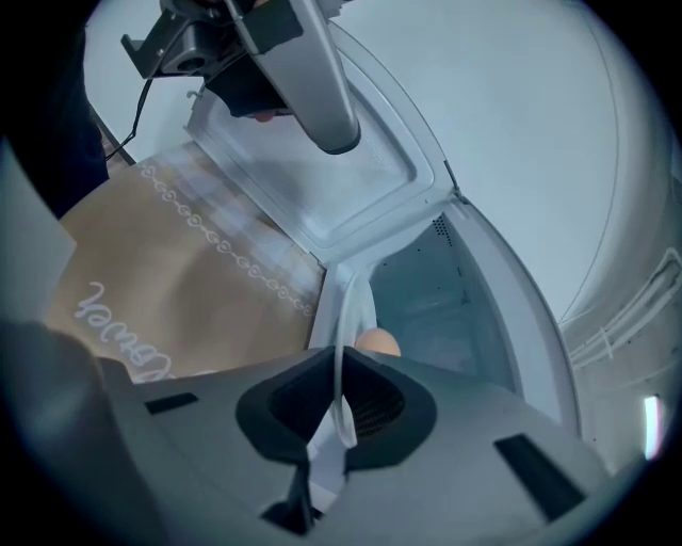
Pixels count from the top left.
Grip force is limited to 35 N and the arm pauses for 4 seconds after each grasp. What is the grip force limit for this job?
35 N
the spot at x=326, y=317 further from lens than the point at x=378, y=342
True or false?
True
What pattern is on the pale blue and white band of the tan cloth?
Checkered
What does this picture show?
A gripper's wrist camera looks down at an open white appliance with a rounded orange-tan object inside, next to a tan cloth with white writing, with another robot arm or gripper at the top.
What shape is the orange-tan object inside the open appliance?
It looks rounded, like a ball or an egg.
